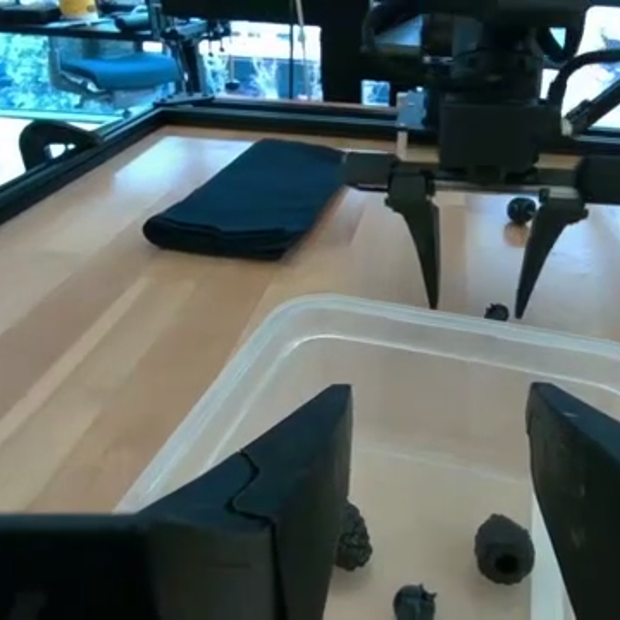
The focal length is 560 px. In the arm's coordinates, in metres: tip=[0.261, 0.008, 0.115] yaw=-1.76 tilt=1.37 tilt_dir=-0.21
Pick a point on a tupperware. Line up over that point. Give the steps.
Tupperware: pixel (455, 345)
Where the gripper would land: below the image
Error right in the image ≈ 0.021 m
Error up in the image ≈ 0.117 m
Image right, in the arm's axes = (cos(yaw), sin(yaw)) = (cos(-1.76), sin(-1.76)) = (-0.188, -0.982)
Image up, in the arm's axes = (-sin(yaw), cos(yaw)) = (0.982, -0.188)
Move = error right × image right + error up × image up = 0.021 × (-0.188, -0.982) + 0.117 × (0.982, -0.188) = (0.111, -0.043) m
Target = tip + move = (0.261, 0.008) + (0.111, -0.043) = (0.372, -0.035) m
Length of the move = √(0.111² + (-0.043)²) = 0.119 m
Already lined up (within 0.02 m)? 0.119 ≥ 0.02, so no
